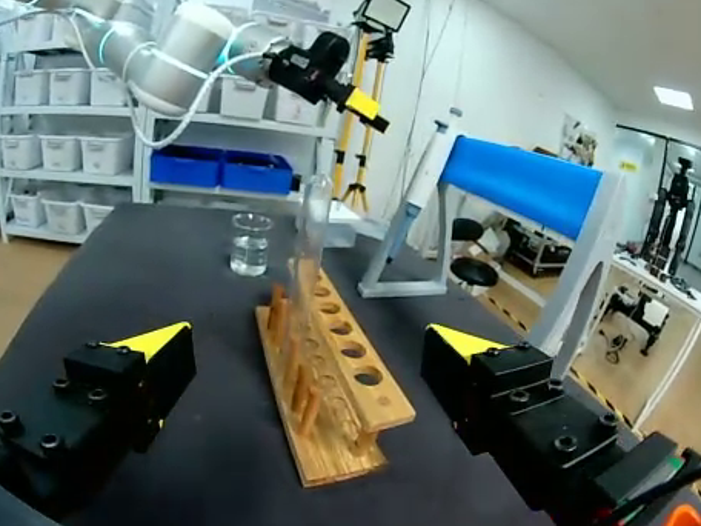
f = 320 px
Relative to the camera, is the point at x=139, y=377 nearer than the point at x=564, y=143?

Yep

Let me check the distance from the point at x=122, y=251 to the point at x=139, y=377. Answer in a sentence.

The point at x=139, y=377 lies at a distance from the point at x=122, y=251 of about 0.51 m.

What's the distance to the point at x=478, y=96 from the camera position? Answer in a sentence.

The distance from the camera to the point at x=478, y=96 is 2.68 m.

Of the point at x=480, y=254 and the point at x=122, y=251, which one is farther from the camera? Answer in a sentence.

Given the point at x=122, y=251 and the point at x=480, y=254, the farther one from the lens is the point at x=480, y=254.

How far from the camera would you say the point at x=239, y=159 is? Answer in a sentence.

From the look of it, the point at x=239, y=159 is 2.05 m from the camera.

